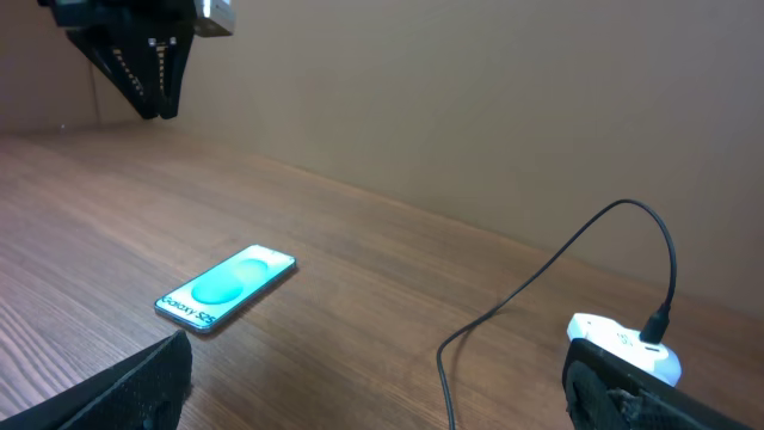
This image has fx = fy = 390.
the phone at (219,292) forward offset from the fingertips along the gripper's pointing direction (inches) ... 10
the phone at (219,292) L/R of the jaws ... left
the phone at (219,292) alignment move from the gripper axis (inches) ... left: 6, down: 6
